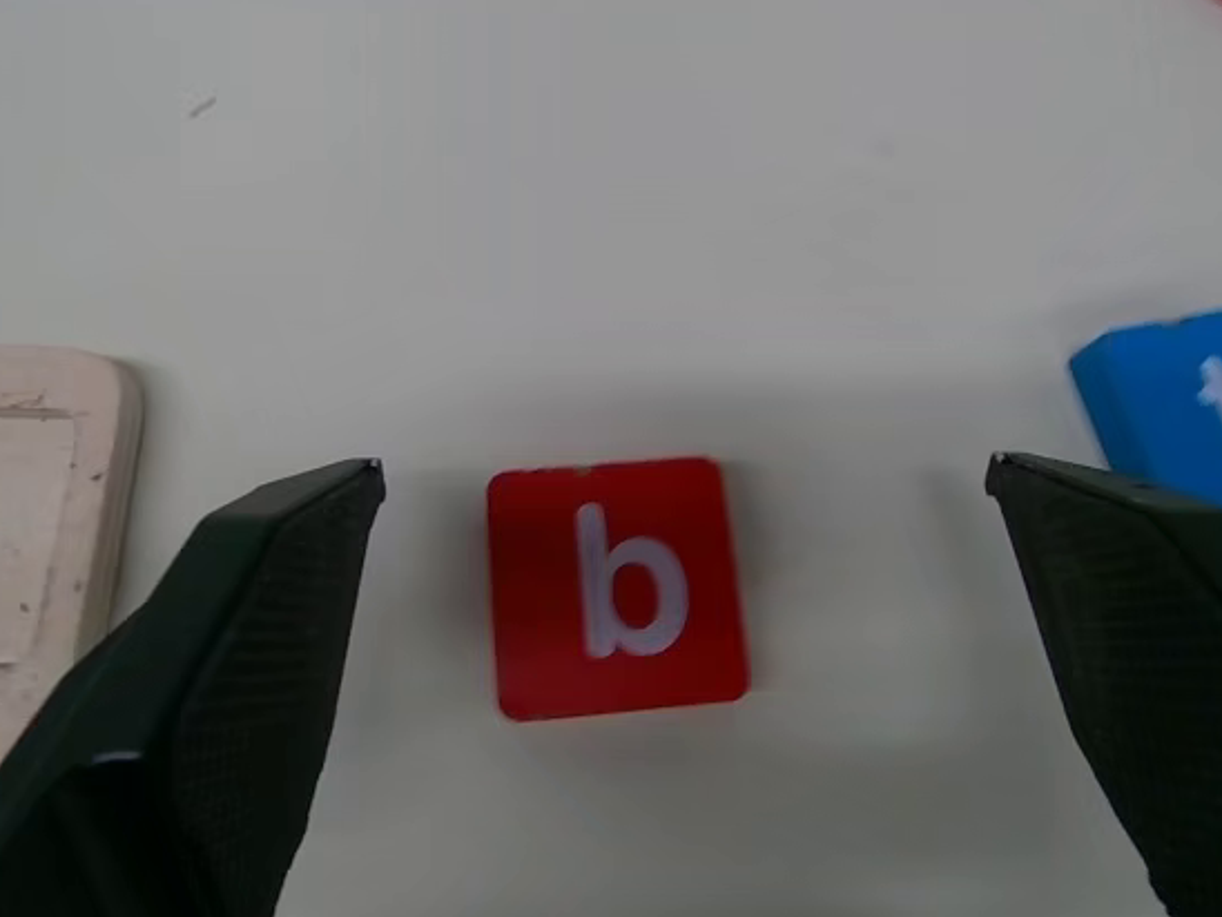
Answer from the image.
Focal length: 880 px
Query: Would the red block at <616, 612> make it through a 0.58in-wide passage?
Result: no
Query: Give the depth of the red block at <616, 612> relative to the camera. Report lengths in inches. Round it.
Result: 4in
